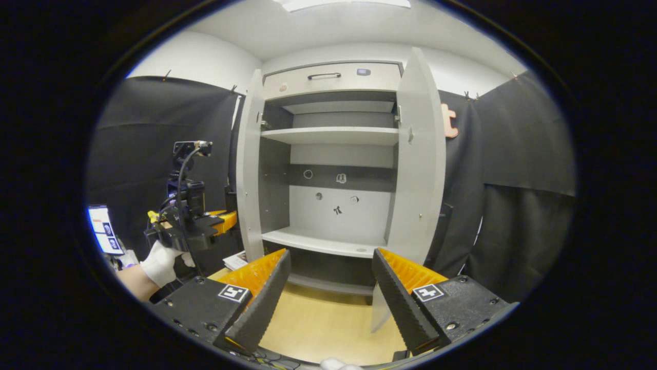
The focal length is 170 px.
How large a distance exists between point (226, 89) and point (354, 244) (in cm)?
150.4

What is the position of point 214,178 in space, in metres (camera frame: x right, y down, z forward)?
(-0.791, -0.085, 0.934)

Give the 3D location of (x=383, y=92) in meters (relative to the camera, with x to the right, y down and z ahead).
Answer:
(0.176, -0.358, 0.435)

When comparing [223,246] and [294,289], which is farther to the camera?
[223,246]

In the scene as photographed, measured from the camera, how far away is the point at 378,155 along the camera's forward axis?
2.487 feet

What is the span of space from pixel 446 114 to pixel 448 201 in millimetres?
687

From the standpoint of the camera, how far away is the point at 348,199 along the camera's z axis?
2.750ft

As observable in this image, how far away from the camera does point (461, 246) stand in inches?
34.23

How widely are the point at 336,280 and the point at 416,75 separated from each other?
2.834 ft

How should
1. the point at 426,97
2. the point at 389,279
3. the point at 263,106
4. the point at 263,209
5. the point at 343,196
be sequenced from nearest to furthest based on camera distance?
the point at 389,279 < the point at 426,97 < the point at 263,106 < the point at 263,209 < the point at 343,196

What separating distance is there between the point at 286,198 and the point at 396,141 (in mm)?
636

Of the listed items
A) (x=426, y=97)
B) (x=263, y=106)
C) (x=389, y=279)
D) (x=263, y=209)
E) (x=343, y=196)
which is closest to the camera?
(x=389, y=279)

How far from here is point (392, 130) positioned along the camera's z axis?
42.4 centimetres

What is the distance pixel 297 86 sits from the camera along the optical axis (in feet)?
1.570

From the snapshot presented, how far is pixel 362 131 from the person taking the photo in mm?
451

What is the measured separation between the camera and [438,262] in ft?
3.085

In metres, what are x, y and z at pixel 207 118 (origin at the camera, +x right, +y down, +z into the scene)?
(-0.859, -0.562, 0.818)

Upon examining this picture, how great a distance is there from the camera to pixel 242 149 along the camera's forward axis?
17.55 inches

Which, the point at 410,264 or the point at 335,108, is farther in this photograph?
the point at 335,108

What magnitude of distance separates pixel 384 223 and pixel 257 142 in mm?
722

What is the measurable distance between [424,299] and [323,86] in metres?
0.616

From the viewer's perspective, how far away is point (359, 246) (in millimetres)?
634

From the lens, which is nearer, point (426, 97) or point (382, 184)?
point (426, 97)
